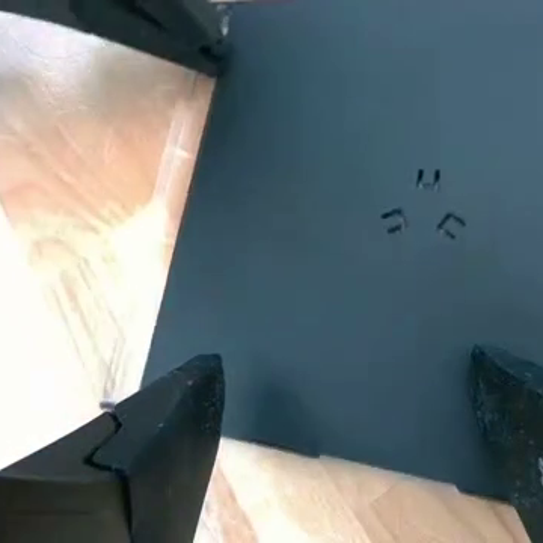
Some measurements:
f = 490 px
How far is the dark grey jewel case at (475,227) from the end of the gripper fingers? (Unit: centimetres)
4.8
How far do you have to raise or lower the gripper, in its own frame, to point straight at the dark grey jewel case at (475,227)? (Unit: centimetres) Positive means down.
-2.6
